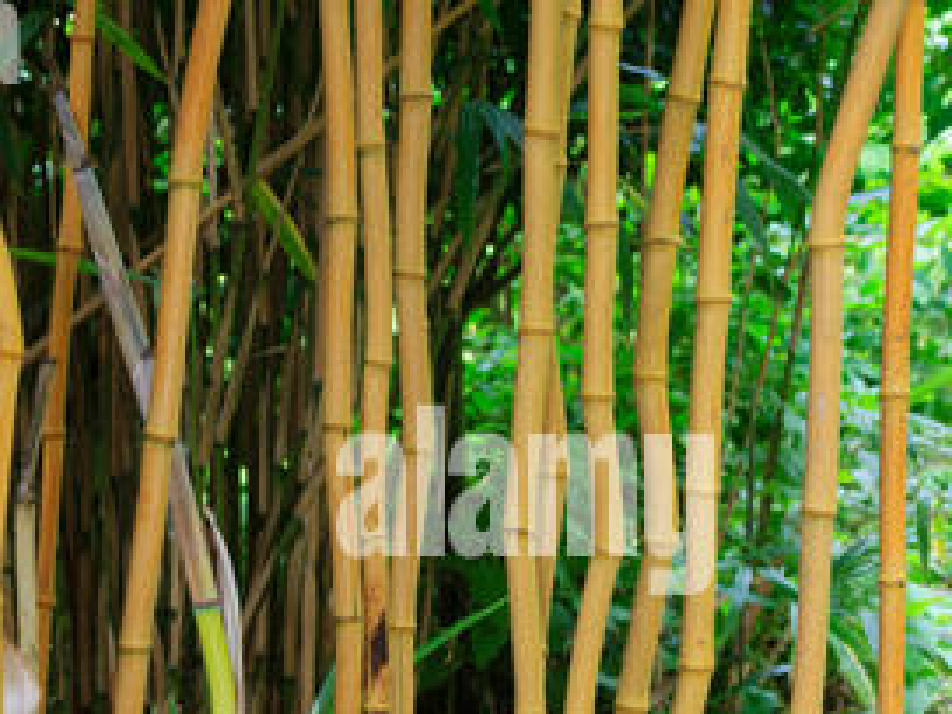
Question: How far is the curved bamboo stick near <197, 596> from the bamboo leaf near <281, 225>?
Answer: 1.8 ft

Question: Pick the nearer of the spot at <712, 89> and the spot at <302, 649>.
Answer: the spot at <712, 89>

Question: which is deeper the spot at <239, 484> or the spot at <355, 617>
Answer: the spot at <239, 484>

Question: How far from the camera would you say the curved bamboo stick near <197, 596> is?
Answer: 8.4 ft

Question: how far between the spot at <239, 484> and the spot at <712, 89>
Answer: 4.4 ft

